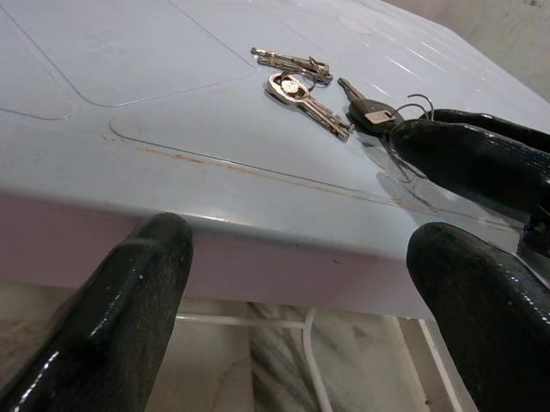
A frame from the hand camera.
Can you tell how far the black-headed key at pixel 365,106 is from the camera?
The distance between the lens and the black-headed key at pixel 365,106 is 8.3 inches.
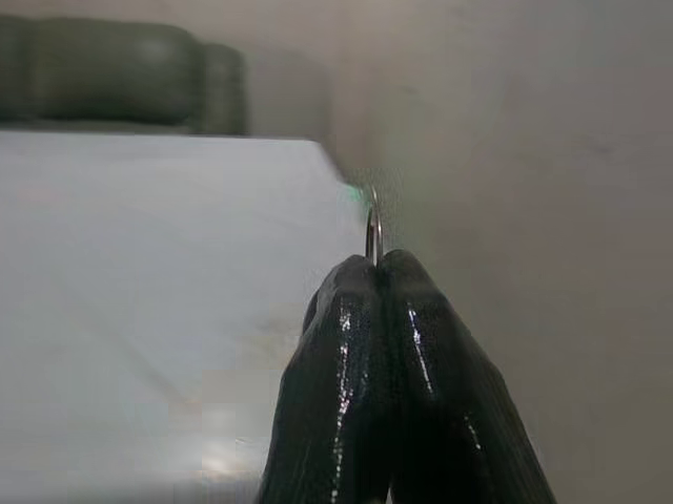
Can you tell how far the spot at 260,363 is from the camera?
The distance between the lens and the spot at 260,363 is 10.1 inches.
